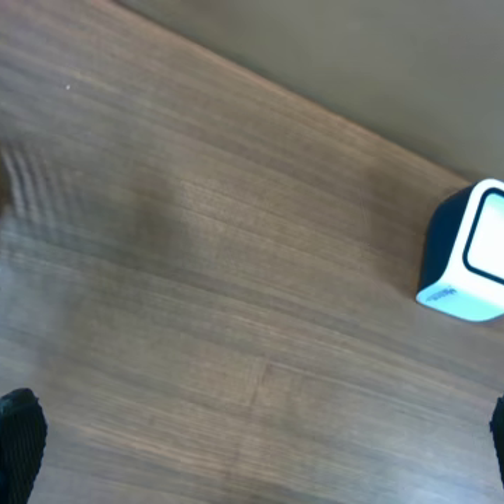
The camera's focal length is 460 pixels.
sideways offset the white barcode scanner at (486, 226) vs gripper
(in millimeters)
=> right 202 mm
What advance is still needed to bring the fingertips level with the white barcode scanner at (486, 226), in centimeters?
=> 32.4 cm
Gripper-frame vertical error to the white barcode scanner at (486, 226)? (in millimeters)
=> down 92 mm
